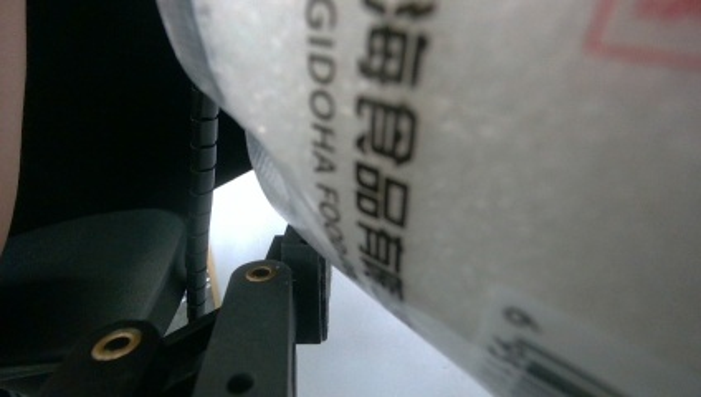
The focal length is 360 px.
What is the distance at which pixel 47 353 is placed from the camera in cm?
14.1

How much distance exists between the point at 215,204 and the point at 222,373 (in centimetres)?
29.2

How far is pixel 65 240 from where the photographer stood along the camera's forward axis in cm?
19.1

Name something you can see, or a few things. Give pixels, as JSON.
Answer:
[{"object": "printed packet", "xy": [496, 166]}]

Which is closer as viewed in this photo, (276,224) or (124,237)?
(124,237)

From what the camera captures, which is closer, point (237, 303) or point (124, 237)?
point (237, 303)

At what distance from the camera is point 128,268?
17.6 cm

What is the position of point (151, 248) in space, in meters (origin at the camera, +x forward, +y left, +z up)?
(0.186, 0.103, -0.027)

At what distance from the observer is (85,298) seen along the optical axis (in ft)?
0.53

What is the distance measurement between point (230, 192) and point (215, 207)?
1.9 cm

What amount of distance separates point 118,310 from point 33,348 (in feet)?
0.10

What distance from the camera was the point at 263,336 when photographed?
0.07 metres

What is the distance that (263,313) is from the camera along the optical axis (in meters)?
0.08

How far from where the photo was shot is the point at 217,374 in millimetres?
61

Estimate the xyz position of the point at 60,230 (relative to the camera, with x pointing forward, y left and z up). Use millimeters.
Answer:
(198, 161, -18)

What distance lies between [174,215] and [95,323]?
0.07m

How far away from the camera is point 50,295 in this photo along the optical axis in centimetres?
16.2
